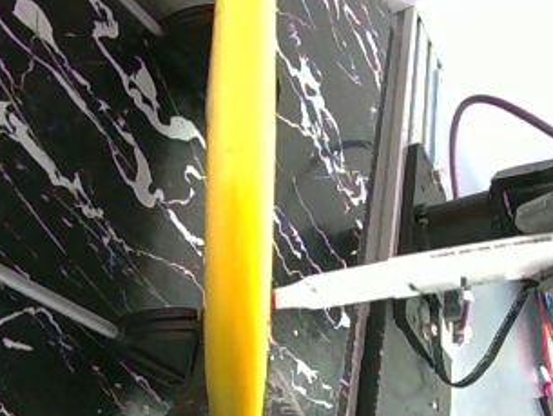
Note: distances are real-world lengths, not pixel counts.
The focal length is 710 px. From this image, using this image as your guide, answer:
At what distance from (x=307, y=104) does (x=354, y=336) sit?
5.97 inches

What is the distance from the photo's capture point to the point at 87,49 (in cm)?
28.8

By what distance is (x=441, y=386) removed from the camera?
21.12 inches

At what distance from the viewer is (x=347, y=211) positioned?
1.575ft

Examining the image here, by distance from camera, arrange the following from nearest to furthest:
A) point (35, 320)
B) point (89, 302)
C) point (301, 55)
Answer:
point (35, 320), point (89, 302), point (301, 55)

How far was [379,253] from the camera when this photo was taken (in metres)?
0.507

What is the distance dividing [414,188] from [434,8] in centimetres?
27.8

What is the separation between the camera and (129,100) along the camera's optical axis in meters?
0.302

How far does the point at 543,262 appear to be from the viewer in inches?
6.79

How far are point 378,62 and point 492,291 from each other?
0.945 ft

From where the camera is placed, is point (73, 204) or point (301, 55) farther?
point (301, 55)

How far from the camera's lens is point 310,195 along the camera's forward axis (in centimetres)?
43.7

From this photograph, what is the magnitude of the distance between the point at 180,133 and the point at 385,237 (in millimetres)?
234

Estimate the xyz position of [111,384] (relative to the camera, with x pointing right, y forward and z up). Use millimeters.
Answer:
(-59, 246, -63)

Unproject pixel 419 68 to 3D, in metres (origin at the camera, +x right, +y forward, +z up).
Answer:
(0.142, 0.733, 0.137)

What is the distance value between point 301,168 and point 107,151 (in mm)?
173

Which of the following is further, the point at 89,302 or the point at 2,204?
the point at 89,302

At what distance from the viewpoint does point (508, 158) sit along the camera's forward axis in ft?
2.978

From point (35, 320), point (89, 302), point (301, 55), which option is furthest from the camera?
point (301, 55)

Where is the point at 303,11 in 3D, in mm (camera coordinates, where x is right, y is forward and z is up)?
(18, 502, 132)

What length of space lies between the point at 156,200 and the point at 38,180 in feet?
0.210

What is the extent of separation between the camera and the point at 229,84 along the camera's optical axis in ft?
0.224
